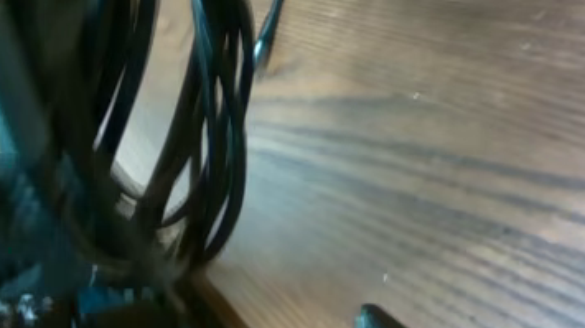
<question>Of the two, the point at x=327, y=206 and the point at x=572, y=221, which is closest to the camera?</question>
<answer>the point at x=572, y=221</answer>
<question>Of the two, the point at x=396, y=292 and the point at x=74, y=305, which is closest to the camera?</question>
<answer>the point at x=396, y=292</answer>
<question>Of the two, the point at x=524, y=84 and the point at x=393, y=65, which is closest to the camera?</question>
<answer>the point at x=524, y=84</answer>
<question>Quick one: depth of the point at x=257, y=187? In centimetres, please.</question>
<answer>33.6 cm</answer>
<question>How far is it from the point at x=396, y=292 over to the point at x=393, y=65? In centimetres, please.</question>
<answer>9.9 cm</answer>
